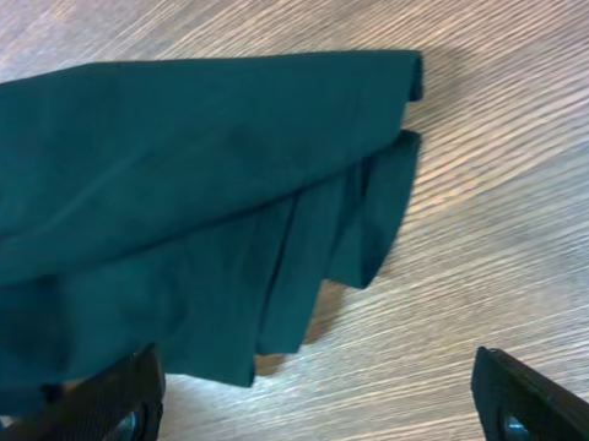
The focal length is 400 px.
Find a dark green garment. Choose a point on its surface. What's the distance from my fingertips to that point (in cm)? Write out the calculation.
Where the fingertips would meet: pixel (326, 365), depth ≈ 9.5 cm
Dark green garment: pixel (166, 189), depth ≈ 20.0 cm
Forward = object depth − fingertip depth = 20.0 − 9.5 = 10.5 cm
Right of the fingertips ≈ -8.1 cm
Down from the fingertips ≈ -5.0 cm
Total distance = √(forward² + right² + down²) = √(10.5² + (-8.1)² + (-5.0)²) = 14.2 cm
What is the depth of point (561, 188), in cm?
17.2
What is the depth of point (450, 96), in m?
0.183
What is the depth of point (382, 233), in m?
0.192
